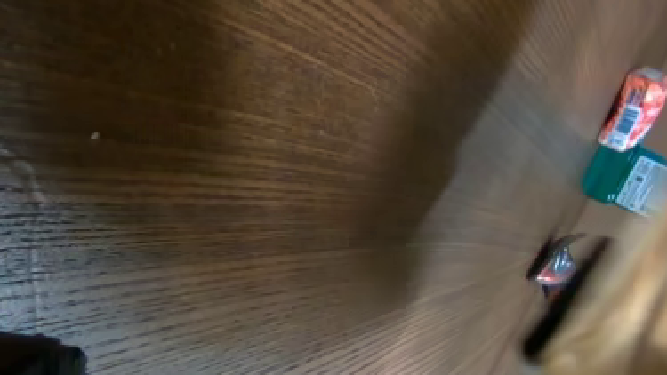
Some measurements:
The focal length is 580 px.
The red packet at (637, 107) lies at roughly 49.2 cm from the camera.
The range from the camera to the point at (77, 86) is 7.8 cm.
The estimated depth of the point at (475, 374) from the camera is 64.5 cm.
